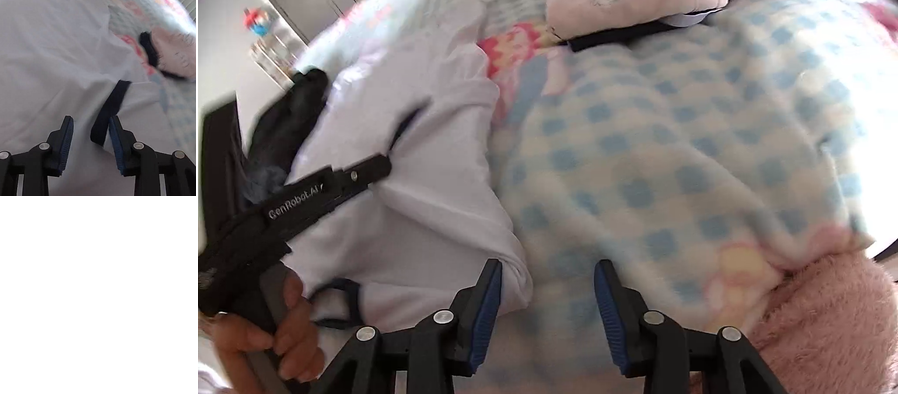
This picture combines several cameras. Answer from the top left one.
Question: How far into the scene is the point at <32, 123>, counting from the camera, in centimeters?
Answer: Approximately 13.4cm

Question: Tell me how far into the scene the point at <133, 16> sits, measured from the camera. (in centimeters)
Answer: Approximately 37.1cm

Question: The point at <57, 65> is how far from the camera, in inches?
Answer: Approximately 6.8in

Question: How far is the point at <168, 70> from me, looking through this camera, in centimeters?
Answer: Approximately 26.9cm

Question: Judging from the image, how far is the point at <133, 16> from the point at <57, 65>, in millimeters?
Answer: Approximately 333mm

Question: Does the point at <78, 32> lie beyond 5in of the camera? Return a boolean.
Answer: True

